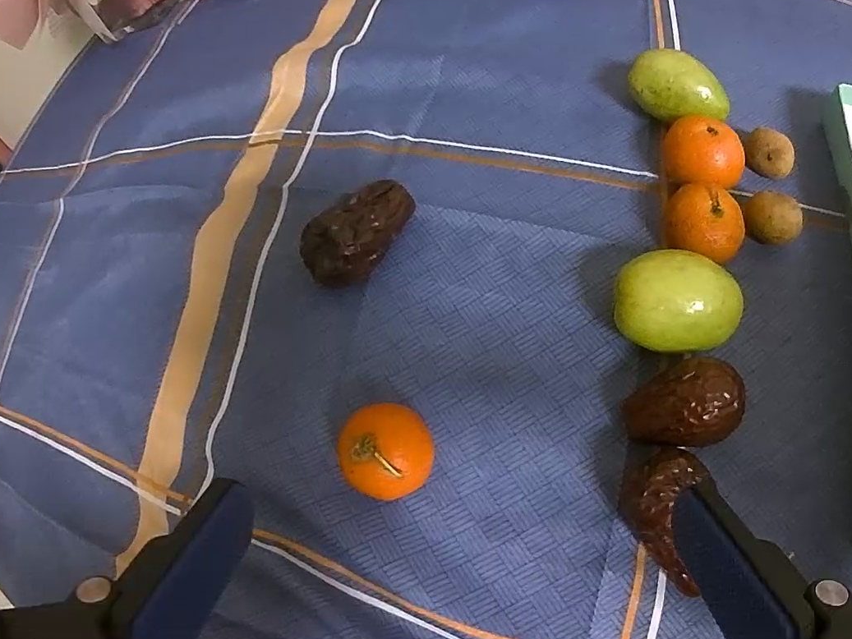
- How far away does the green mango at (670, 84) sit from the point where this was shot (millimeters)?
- 202 mm
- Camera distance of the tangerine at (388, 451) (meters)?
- 0.171 m
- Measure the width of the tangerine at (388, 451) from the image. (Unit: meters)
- 0.035 m
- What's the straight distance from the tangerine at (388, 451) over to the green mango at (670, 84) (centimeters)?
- 20.4 cm
